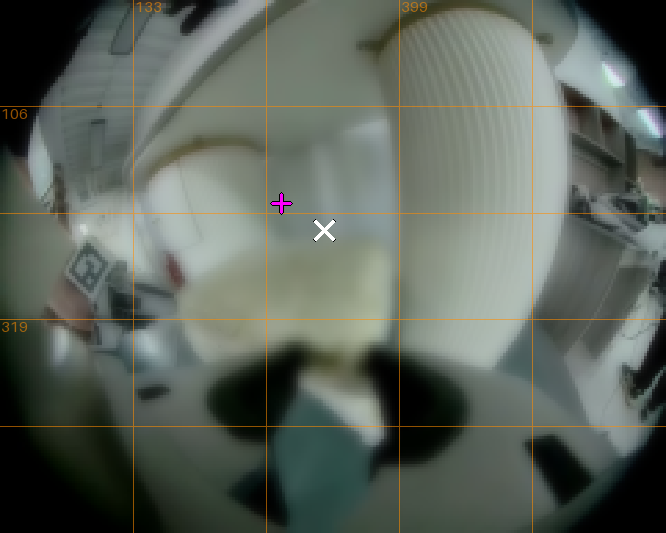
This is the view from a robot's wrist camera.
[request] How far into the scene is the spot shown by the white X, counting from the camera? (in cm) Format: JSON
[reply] {"value_cm": 69.2}
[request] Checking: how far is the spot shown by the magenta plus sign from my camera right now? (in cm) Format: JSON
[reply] {"value_cm": 63.8}
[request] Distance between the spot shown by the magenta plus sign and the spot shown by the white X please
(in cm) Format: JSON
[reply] {"value_cm": 22.2}
